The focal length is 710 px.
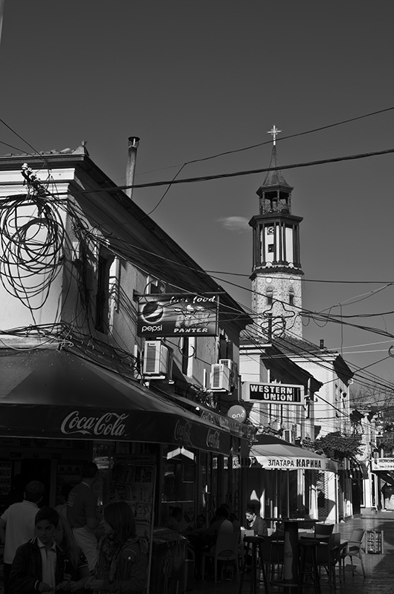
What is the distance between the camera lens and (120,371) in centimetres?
1387

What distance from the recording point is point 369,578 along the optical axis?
46.4 ft

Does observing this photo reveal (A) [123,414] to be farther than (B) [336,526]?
No

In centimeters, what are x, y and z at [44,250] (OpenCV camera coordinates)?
(-260, -79, 1214)

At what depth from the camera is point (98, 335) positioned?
13391 millimetres

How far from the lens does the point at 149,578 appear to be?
9328 mm

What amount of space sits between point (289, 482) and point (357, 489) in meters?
21.6

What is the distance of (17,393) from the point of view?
9406 mm

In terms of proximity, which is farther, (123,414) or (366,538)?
(366,538)

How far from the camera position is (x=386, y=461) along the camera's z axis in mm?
52594

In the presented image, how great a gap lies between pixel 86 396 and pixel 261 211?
68399 mm

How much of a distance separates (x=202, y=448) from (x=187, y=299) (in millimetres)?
3490

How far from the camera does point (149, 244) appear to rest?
1600cm

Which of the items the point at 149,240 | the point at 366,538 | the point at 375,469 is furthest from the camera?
the point at 375,469

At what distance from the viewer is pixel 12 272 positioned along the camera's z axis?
1244cm

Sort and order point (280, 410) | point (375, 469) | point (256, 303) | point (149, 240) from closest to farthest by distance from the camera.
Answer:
point (149, 240) < point (280, 410) < point (375, 469) < point (256, 303)

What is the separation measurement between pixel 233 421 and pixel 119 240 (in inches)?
251

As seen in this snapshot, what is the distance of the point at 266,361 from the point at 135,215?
16439mm

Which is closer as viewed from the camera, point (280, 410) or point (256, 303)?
point (280, 410)

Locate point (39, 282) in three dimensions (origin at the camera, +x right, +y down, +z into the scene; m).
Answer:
(-2.72, -0.25, 12.27)

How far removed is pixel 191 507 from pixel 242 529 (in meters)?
1.44

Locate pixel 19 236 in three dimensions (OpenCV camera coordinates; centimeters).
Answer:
(-306, -105, 1228)

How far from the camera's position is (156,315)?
47.5 ft
